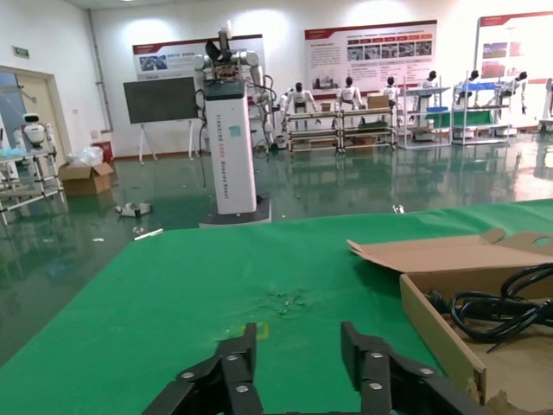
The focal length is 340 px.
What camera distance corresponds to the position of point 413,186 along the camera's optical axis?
151.12 inches

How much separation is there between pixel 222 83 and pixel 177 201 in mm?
2023

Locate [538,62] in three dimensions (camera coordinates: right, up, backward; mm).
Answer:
(4752, 2570, -6024)

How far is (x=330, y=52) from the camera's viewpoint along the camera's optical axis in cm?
627.4

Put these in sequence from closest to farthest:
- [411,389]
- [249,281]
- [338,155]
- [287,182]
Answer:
[411,389], [249,281], [287,182], [338,155]

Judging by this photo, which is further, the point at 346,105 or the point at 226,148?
the point at 346,105

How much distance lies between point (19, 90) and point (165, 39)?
100.69 inches

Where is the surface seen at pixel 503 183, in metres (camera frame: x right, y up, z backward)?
(2.552, 0.246, -3.738)

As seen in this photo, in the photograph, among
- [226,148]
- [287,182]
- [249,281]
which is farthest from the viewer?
[287,182]

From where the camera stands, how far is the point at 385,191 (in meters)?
3.75

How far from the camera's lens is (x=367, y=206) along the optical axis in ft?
10.97

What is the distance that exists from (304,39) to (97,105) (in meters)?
4.20

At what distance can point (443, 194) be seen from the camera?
11.488ft

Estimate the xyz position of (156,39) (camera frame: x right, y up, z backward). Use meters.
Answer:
(-2.183, 3.096, -6.258)

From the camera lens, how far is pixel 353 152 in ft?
18.46

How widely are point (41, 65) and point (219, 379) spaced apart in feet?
22.64

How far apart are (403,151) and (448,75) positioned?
208.0 cm

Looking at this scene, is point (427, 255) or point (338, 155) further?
point (338, 155)

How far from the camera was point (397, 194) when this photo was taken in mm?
3627

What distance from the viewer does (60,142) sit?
19.285ft

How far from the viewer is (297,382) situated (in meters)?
0.38

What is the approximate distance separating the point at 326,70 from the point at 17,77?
511.1 centimetres

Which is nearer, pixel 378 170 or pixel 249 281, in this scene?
pixel 249 281
